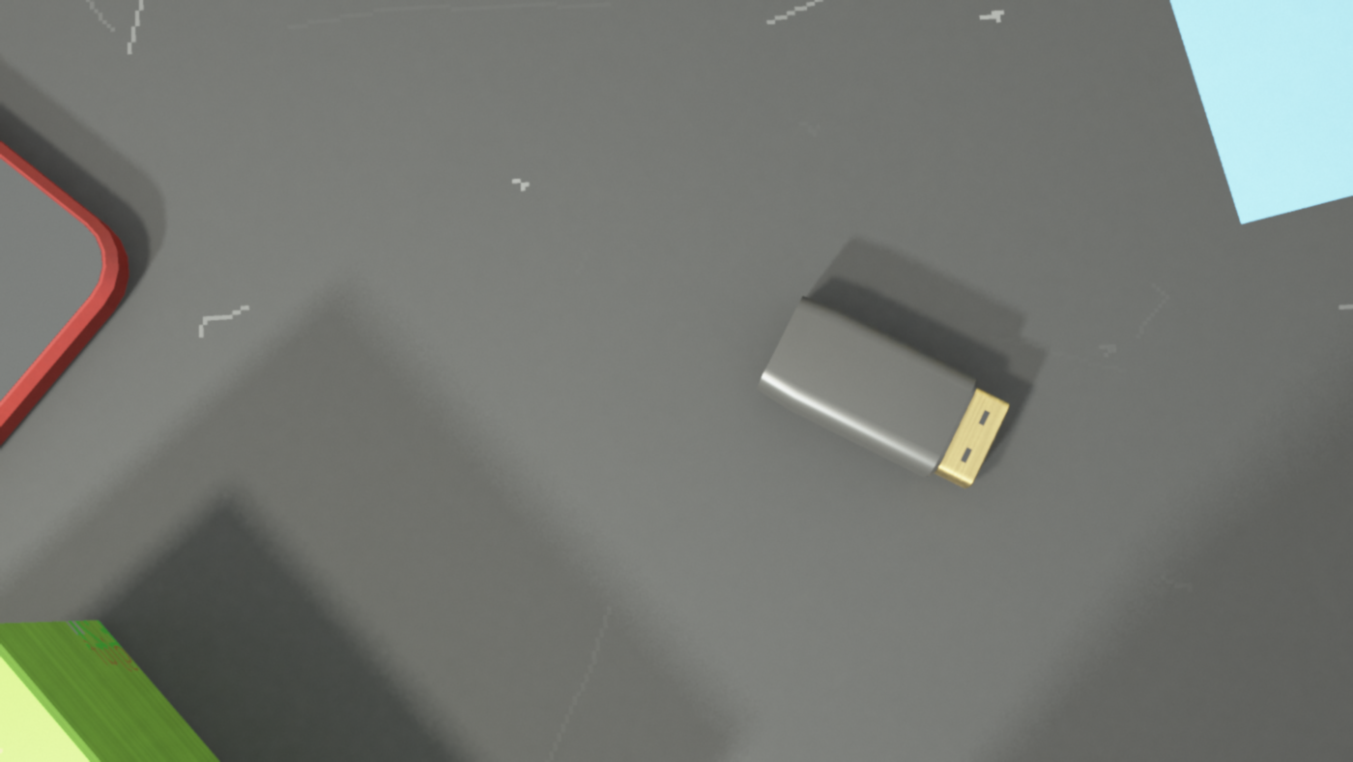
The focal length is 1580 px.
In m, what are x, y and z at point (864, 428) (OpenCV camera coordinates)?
(0.029, 0.007, 0.246)

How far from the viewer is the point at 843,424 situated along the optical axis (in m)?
0.246

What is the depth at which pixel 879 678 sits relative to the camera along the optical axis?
250 millimetres

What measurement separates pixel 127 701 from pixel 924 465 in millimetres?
125

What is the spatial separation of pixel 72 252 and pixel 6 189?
0.60 inches

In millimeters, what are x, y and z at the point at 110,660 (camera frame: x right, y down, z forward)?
(-86, 43, 241)

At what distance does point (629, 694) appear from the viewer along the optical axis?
250 millimetres

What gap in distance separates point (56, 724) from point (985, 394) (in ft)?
0.470

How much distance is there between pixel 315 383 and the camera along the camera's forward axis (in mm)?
257

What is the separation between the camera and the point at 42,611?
0.826 feet

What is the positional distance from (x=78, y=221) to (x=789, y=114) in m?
0.117

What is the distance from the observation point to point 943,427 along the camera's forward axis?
245 mm

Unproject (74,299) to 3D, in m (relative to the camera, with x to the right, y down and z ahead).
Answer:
(-0.096, -0.013, 0.250)

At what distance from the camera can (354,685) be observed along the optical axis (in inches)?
9.85

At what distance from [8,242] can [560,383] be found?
0.091 m

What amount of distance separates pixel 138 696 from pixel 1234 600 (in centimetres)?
17.2

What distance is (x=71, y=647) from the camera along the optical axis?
23.1 cm

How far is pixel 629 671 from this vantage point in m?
0.251
